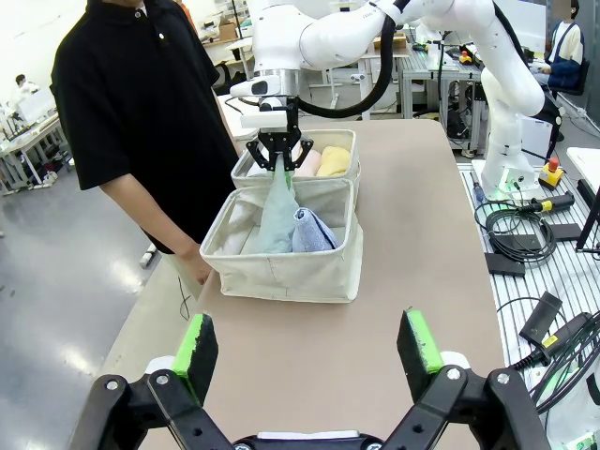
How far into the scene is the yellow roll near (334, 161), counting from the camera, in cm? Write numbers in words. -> Eighty-five centimetres
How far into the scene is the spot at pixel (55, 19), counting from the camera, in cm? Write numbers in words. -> Three hundred fifteen centimetres
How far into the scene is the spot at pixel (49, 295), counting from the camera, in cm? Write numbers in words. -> Two hundred nine centimetres
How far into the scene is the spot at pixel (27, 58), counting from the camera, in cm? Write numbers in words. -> Three hundred four centimetres
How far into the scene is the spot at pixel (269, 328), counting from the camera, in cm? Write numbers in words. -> Sixty-one centimetres
